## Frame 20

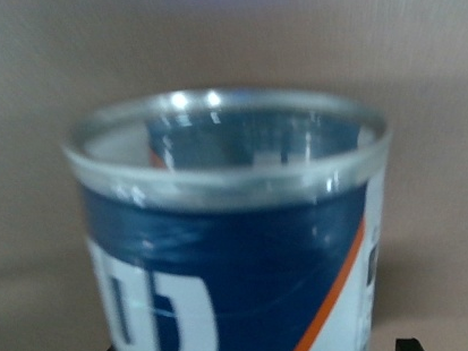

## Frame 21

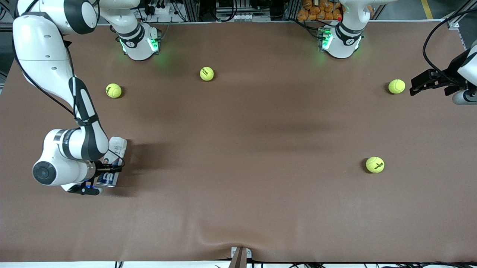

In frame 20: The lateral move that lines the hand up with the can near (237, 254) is 0.1 inches to the left.
